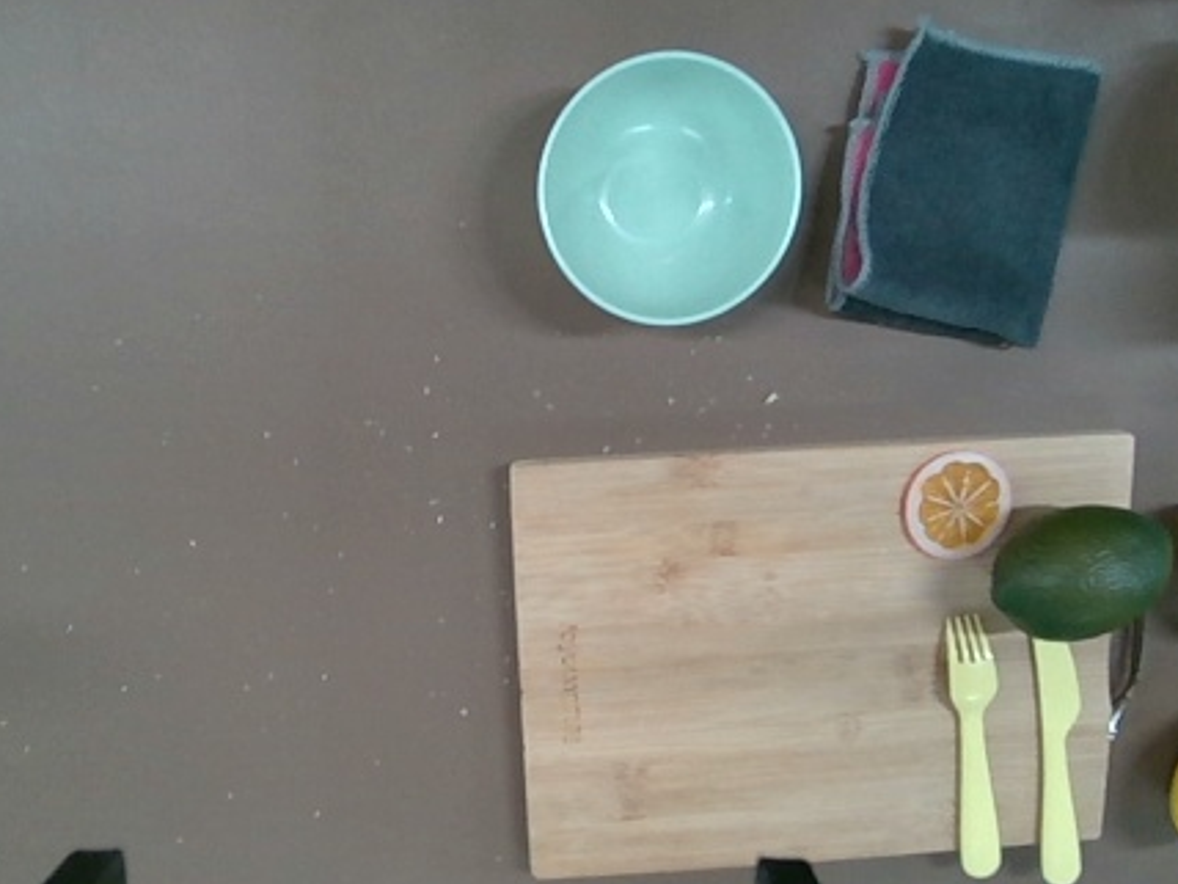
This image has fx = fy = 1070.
Input: Camera-to-cutting board at (730, 615) range (cm)?
Output: 56.9
Input: What does the slice at (959, 497) measure across (cm)?
Output: 5.6
Input: Depth reading at the slice at (959, 497) (cm)?
Output: 55.4
